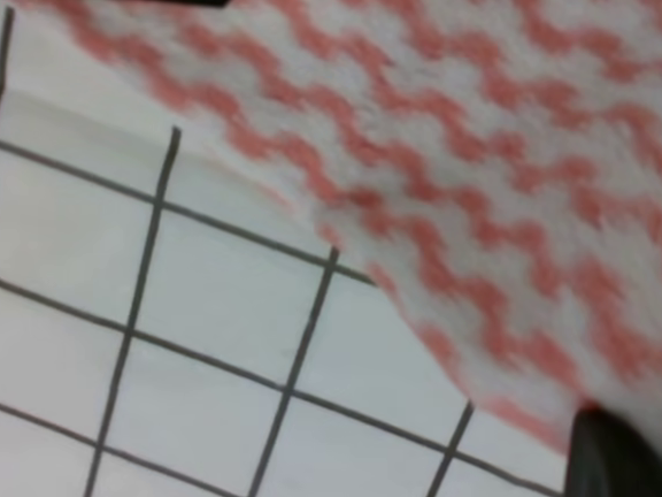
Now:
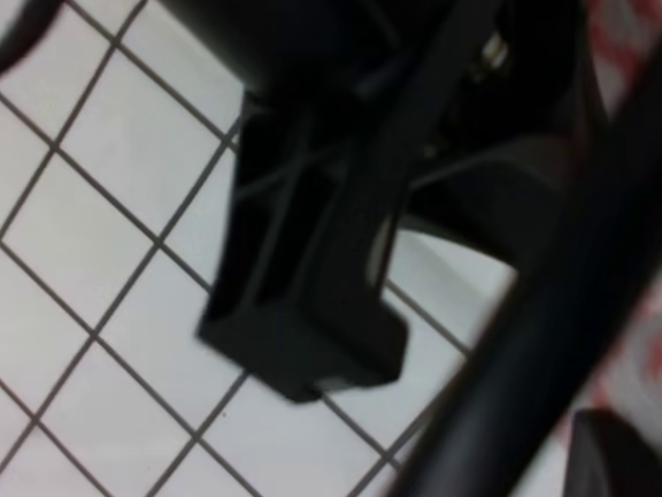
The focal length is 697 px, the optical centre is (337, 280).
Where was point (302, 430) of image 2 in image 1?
[57, 336]
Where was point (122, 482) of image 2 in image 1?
out of view
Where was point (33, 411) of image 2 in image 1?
out of view
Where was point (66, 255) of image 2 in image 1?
out of view
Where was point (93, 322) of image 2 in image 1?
out of view
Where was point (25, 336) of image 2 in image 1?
out of view
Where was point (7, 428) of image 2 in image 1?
out of view
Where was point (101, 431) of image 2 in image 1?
out of view
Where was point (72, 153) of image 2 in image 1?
out of view
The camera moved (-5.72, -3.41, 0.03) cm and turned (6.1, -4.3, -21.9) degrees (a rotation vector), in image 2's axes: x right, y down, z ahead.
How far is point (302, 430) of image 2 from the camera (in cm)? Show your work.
In image 1: (57, 336)
Lens distortion: small
With the camera's turn undone = (57, 336) rotated by (-6.1, 4.3, 21.9) degrees = (99, 310)
Parallax in x = 99 − 302 = -203 px
Pixels from centre = 99 − 337 = -238 px
Depth = (focal length × move right − pixels from centre × move ahead) / parallax = (697 × (-5.72) − (-238) × 0.03) / (-203) = (-3986.84 − (-7.14)) / (-203) = -3979.7 / (-203) = 19.6 cm
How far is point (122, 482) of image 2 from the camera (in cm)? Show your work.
In image 1: out of view, so can't triangulate
Estimated depth ≈ 22.1 cm
